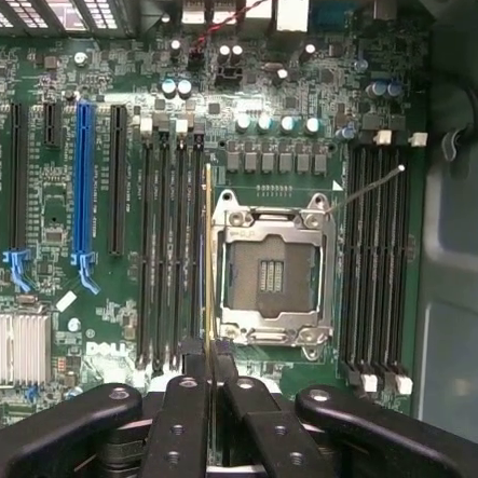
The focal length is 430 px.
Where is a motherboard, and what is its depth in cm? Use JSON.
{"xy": [179, 186], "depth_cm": 26.0}
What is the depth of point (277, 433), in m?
0.08
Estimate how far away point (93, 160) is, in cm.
26.2
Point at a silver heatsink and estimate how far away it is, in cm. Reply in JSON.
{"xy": [11, 342], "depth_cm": 26.2}
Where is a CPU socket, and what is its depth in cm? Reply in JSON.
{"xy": [275, 254], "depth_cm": 25.9}
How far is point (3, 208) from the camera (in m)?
0.27
